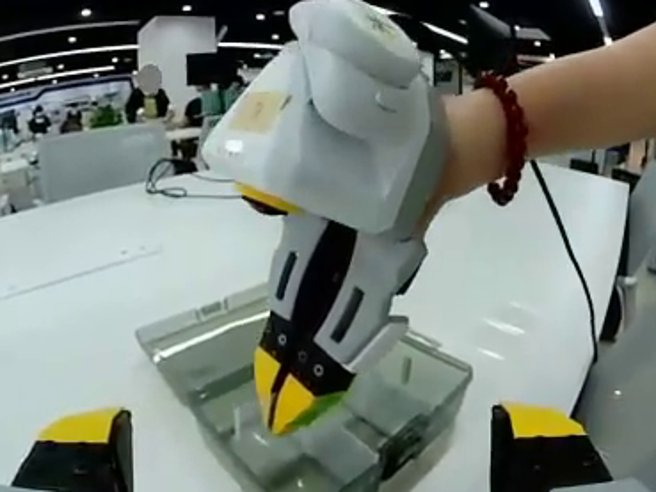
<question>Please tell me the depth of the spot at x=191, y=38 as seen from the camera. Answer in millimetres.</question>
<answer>4759 millimetres</answer>
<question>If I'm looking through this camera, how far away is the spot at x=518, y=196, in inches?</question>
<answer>36.8 inches</answer>
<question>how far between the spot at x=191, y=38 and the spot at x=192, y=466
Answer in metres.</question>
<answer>5.947 metres</answer>
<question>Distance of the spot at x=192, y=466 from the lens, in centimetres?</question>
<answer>20.8 centimetres</answer>
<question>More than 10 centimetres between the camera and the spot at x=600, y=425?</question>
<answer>yes</answer>
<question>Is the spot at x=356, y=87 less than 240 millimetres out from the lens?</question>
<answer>yes</answer>
